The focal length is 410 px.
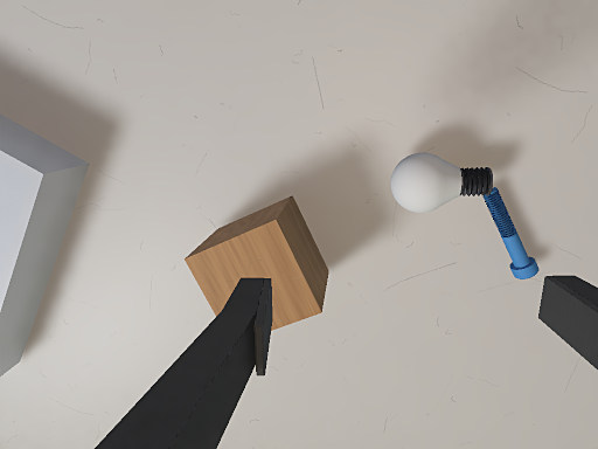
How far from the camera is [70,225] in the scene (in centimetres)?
25.1

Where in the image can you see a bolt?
(510, 237)

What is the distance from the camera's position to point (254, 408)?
0.271m

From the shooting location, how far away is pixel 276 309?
0.192 meters

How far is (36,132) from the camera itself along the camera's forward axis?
23.6 centimetres

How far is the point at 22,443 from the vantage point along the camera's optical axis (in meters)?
0.311

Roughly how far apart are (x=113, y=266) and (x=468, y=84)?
22.6 cm

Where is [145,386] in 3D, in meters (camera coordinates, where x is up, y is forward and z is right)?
(-0.110, 0.278, -0.105)

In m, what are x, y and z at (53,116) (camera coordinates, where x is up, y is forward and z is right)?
(0.061, 0.232, -0.140)

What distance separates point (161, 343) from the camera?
10.49 inches

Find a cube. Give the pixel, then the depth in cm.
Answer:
(265,255), 18.5 cm

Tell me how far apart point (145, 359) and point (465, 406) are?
0.206 meters

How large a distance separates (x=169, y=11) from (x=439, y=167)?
0.508ft

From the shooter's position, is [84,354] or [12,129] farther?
[84,354]

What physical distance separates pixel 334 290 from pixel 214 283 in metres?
0.077

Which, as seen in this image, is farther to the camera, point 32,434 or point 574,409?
point 32,434

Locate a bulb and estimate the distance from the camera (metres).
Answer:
(436,181), 0.186 metres

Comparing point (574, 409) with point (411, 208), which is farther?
point (574, 409)

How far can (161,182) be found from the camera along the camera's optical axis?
234mm

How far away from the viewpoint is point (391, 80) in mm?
202
